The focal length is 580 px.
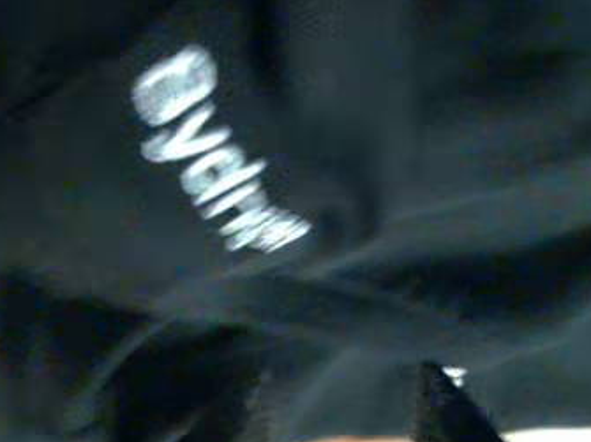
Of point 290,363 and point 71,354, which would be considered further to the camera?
point 290,363

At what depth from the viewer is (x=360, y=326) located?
15.2 cm

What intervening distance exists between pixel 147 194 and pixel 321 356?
78mm

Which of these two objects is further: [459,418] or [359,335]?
[359,335]

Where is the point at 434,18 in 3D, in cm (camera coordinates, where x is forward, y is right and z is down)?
(11.6, 2.9, -4.2)

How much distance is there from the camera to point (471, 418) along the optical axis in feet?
0.238

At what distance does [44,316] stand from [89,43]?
7.0 centimetres

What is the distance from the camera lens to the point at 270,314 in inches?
5.68

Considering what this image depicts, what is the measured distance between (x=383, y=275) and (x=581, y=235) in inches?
2.20

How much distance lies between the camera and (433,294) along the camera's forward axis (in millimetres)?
153

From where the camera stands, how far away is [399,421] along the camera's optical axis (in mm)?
188

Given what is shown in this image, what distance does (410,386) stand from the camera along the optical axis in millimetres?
183

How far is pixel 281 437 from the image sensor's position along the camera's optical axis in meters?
0.180

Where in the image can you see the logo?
[214,161]

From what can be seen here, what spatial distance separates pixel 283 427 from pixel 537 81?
12.3 centimetres

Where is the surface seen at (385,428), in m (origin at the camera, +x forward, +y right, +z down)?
(0.189, 0.030, 0.068)

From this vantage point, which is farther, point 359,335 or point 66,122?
point 359,335

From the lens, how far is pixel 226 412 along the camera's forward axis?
7.7 cm
